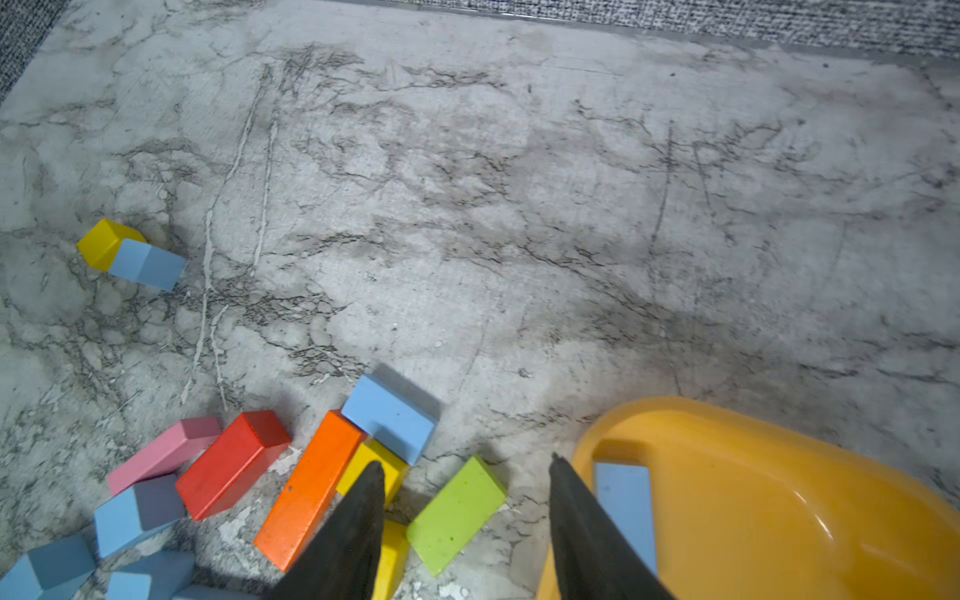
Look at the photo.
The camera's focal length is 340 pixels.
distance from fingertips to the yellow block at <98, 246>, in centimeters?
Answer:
37.2 cm
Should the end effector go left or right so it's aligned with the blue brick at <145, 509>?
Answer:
Left
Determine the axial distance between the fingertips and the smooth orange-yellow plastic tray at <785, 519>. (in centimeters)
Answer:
5.4 cm
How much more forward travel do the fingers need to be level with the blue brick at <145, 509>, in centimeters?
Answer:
7.4 cm
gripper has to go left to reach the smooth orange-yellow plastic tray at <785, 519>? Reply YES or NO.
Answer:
NO
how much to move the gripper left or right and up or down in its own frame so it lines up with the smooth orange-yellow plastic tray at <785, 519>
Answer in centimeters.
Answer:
17.8 cm right, 10.4 cm down
